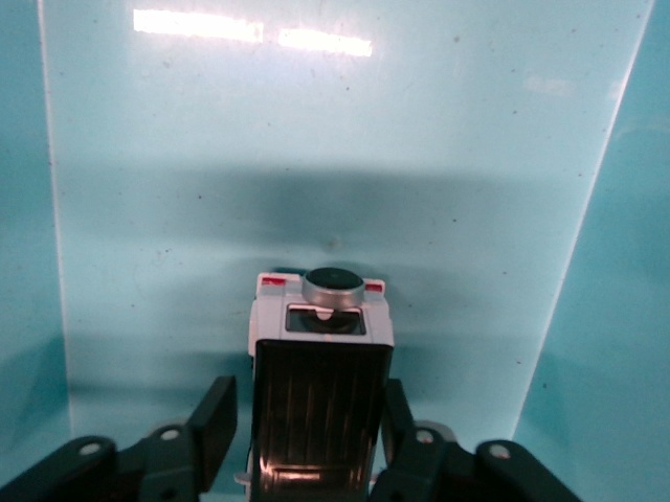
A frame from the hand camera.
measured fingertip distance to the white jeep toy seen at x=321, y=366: 4.5 cm
